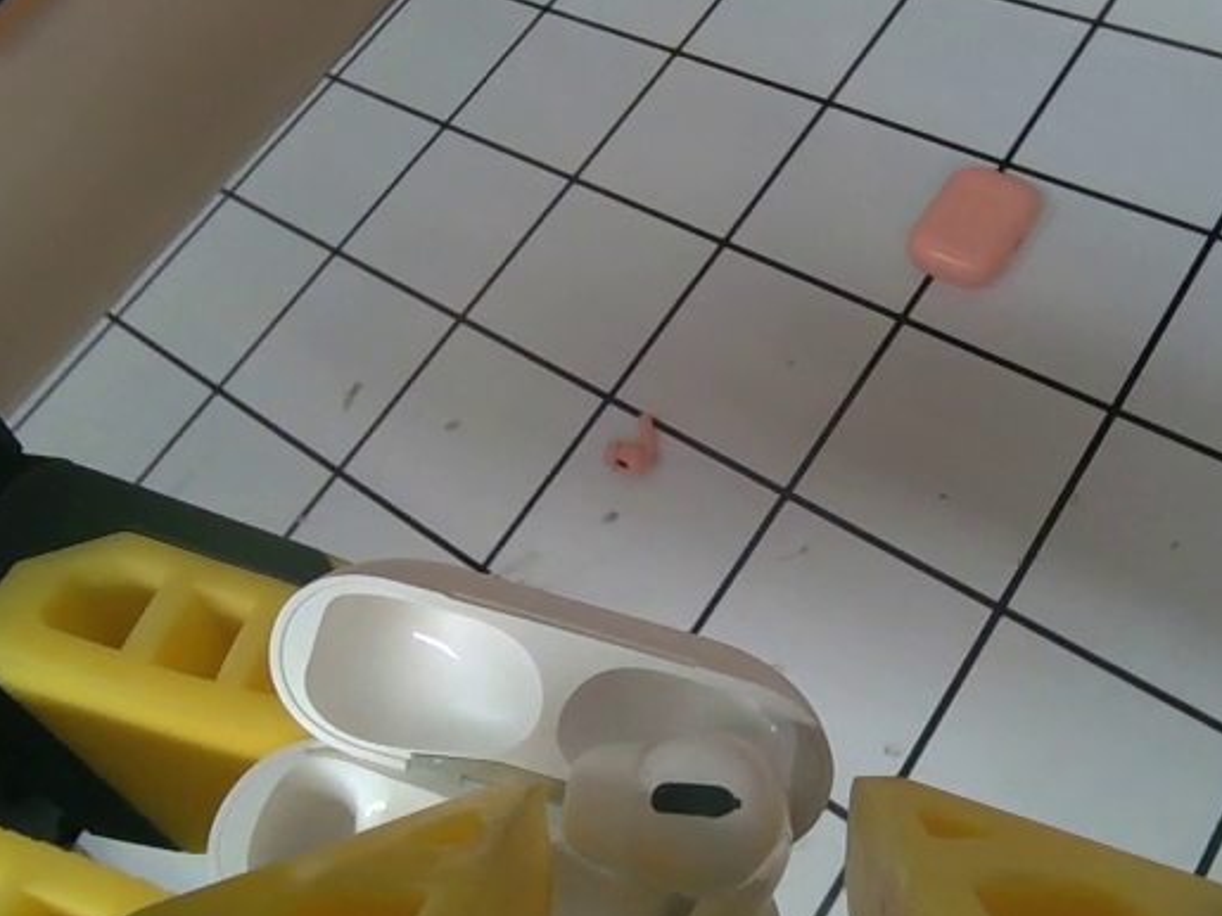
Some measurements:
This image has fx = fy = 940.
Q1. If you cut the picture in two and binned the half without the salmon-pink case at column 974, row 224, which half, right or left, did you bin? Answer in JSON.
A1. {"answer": "left"}

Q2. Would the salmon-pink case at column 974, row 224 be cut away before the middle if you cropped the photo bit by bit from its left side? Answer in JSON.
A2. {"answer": "no"}

